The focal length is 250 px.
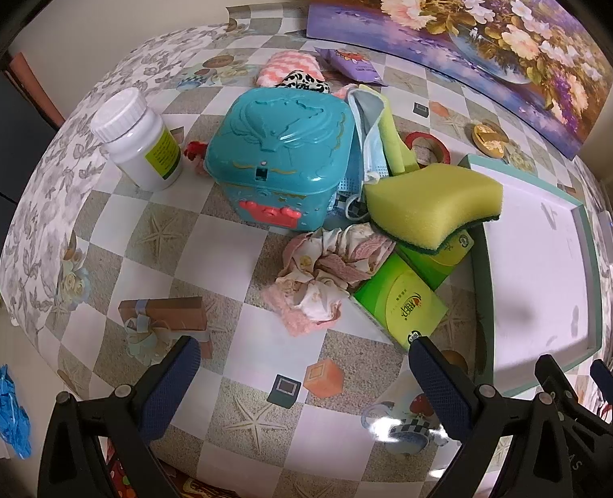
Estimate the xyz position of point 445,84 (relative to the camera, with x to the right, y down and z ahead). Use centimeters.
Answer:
(21.7, -26.4, 27.9)

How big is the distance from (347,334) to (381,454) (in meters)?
0.112

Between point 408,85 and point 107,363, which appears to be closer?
point 107,363

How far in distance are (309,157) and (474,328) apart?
19.5 centimetres

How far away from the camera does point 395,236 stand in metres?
0.151

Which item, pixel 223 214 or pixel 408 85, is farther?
pixel 408 85

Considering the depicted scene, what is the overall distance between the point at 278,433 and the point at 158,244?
0.190 metres

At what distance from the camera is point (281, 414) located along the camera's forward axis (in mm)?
155

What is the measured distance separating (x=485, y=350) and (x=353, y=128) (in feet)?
0.648

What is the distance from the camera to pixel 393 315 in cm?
15.7

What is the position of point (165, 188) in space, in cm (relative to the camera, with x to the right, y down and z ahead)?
(-13.9, -6.2, 21.0)

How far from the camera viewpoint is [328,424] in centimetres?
15.2

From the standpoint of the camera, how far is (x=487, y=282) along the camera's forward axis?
16.1 cm

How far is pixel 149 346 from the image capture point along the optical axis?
167 millimetres

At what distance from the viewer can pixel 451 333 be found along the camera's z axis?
0.174 meters

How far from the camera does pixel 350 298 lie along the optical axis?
0.180 m

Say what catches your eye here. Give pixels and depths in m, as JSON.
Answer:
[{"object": "crumpled pink floral cloth", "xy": [324, 279], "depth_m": 0.163}, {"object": "pale blue face mask", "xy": [371, 132], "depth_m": 0.162}, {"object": "lime-green cloth", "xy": [395, 140], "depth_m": 0.179}, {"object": "checkered table", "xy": [240, 269], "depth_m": 0.189}, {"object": "teal plastic case", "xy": [280, 152], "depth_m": 0.122}, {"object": "white pill bottle", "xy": [139, 140], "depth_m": 0.149}]

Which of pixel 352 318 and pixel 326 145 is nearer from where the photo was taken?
pixel 326 145
